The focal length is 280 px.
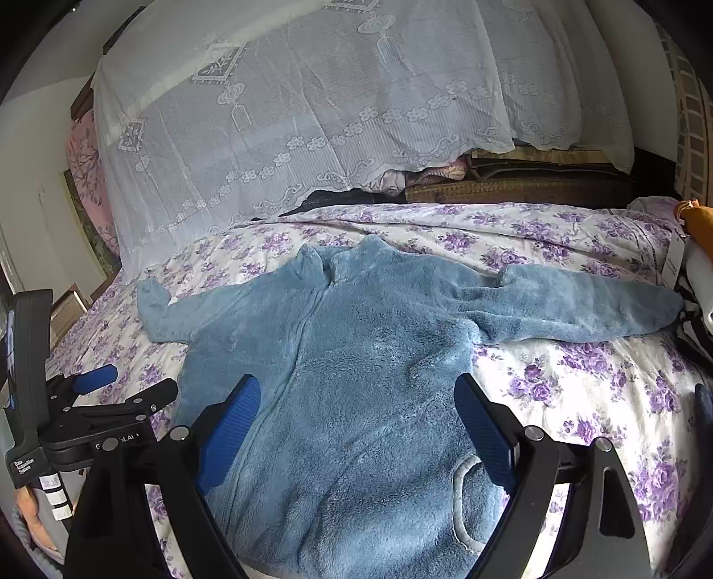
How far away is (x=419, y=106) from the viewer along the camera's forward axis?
0.492 m

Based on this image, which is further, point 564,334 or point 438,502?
point 564,334

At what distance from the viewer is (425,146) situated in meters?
0.553

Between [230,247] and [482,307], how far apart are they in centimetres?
57.1

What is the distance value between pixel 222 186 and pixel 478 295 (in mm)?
801

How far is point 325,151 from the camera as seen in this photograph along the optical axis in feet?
2.116

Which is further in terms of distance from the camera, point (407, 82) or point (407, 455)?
point (407, 82)

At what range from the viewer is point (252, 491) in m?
0.160

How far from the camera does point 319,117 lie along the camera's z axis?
58.0 cm

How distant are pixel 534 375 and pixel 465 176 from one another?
53.7 cm

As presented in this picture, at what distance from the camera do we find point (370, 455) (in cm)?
16.5

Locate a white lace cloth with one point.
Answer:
(290, 111)

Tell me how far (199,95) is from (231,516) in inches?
36.95

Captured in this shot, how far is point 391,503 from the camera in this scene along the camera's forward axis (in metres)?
0.136

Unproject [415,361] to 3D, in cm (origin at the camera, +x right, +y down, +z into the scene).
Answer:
(4.6, 4.7, 21.5)

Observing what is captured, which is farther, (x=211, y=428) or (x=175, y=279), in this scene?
(x=175, y=279)

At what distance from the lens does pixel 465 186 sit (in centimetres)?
56.7

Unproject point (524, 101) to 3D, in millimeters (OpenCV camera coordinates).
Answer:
(364, -443, 394)

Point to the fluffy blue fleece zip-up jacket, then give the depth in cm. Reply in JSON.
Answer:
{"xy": [356, 356], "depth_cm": 23.4}
